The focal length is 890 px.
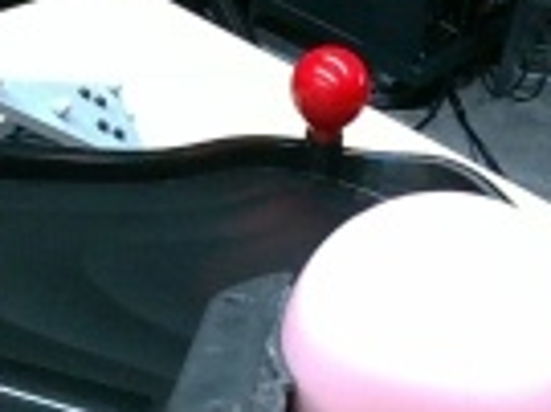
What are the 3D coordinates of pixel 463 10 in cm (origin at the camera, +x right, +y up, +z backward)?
(39.6, 40.7, -187.8)

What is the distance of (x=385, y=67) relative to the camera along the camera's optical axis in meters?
1.830

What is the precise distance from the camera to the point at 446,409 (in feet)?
0.255

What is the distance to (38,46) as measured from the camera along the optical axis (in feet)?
2.080

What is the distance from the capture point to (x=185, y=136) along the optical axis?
0.562 meters

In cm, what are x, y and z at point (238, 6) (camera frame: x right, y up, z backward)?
(-6.5, 37.8, -175.3)

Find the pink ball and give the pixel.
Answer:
(446, 356)

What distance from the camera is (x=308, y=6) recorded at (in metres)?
1.875

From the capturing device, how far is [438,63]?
1.819 m

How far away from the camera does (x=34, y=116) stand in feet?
1.044

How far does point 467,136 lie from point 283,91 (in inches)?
48.38

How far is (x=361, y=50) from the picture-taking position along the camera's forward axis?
1.844 m
